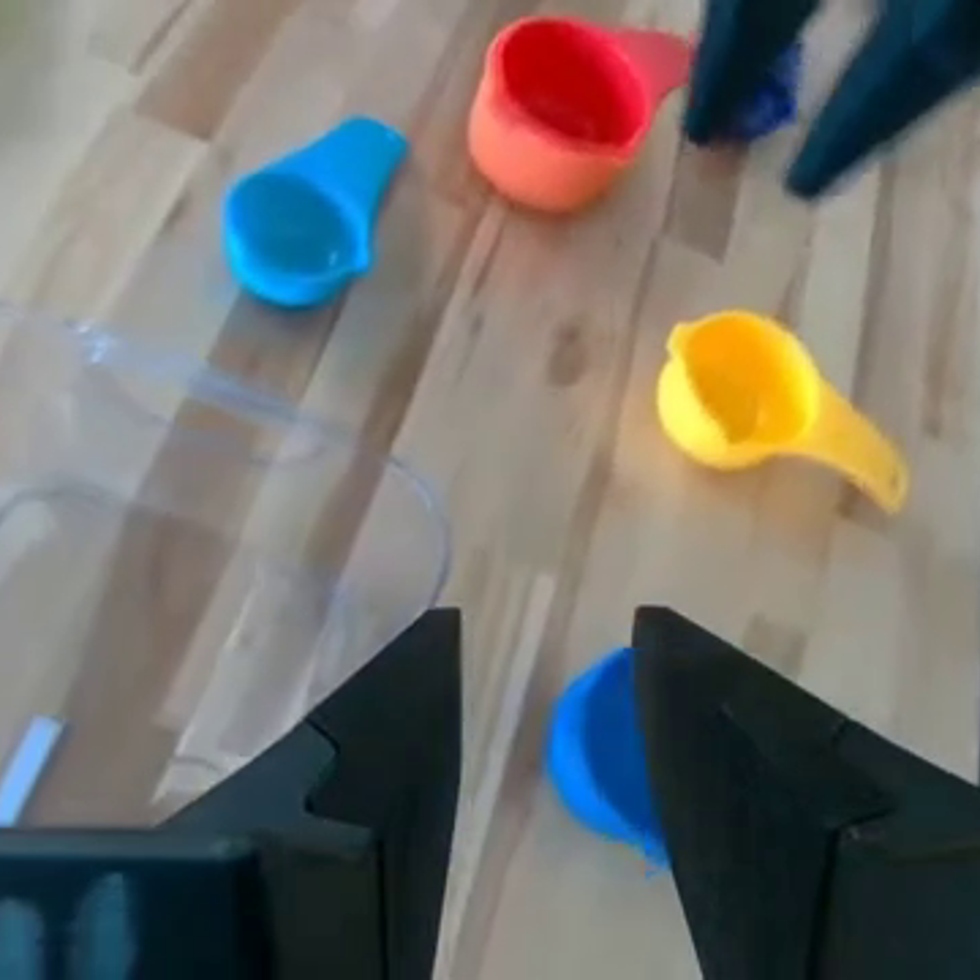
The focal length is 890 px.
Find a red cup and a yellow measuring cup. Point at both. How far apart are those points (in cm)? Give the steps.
Red cup: pixel (575, 83), depth ≈ 45.0 cm
Yellow measuring cup: pixel (752, 406), depth ≈ 43.7 cm
Difference in the image plane ≈ 18.8 cm
Depth difference = 45.0 - 43.7 = 1.3 cm
Straight-line distance = √(difference in the image plane² + depth difference²) = √(18.8² + 1.3²) = 18.8 cm
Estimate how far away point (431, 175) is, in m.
0.448
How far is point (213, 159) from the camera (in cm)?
41.4
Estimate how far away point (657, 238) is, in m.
0.479
